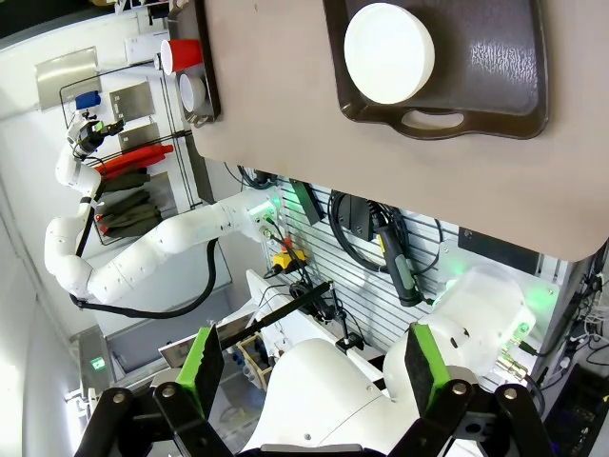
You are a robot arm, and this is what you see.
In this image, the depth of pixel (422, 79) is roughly 12.0 inches.
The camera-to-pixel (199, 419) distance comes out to 3.8 inches.
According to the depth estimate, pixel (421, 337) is 5.4 inches from the camera.
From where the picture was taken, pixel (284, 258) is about 42.1 inches away.
